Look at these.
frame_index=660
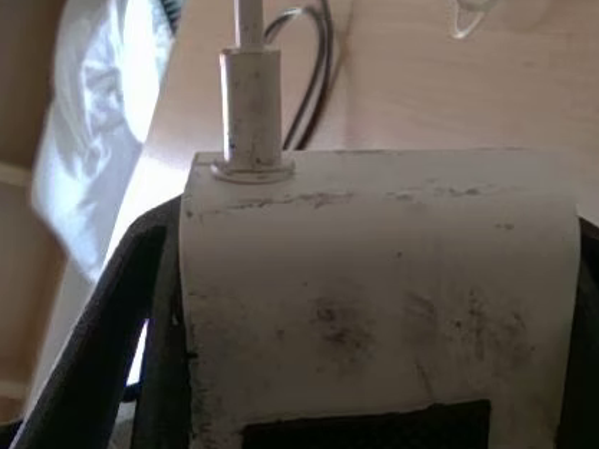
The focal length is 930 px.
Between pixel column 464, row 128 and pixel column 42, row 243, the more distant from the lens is pixel column 42, row 243.
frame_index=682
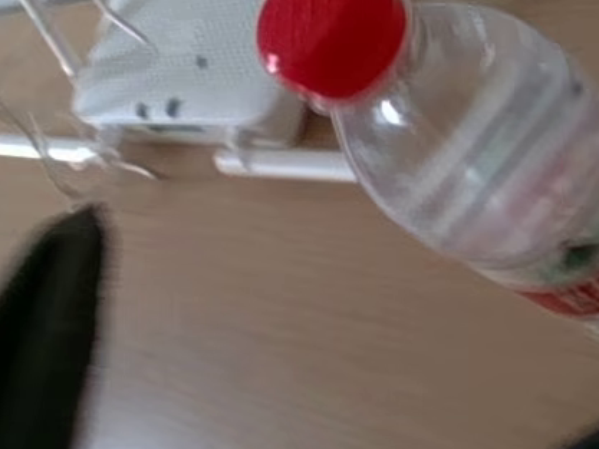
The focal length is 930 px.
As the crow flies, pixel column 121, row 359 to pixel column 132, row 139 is 15.4 centimetres.
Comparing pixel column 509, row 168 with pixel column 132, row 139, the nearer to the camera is pixel column 509, row 168.
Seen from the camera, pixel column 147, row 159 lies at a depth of 60.7 centimetres.
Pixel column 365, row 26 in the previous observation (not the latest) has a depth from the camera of 72.6 centimetres.
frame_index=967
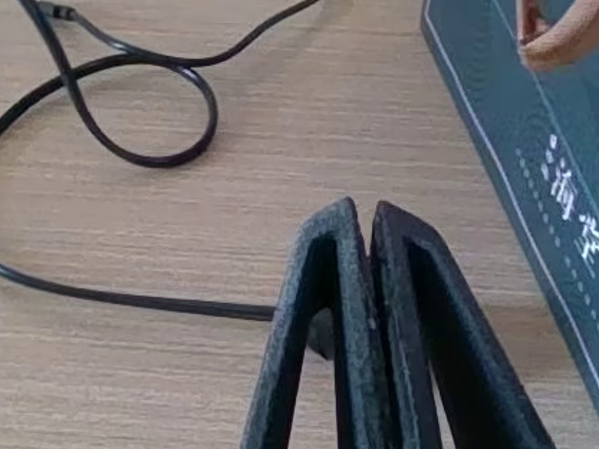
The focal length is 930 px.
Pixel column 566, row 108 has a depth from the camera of 23.8 centimetres.
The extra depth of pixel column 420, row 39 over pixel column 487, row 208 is 7.2 centimetres.
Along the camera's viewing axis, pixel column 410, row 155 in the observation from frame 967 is 32.5 centimetres out.
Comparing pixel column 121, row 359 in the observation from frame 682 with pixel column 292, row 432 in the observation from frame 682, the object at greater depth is pixel column 121, row 359 in the observation from frame 682.
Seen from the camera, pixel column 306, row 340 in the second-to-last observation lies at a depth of 45.8 centimetres.
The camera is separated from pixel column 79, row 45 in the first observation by 188.8 centimetres.
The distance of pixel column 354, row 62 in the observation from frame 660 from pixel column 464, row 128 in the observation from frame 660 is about 17.5 centimetres.
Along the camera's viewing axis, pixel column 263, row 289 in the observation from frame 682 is 49.2 centimetres out.
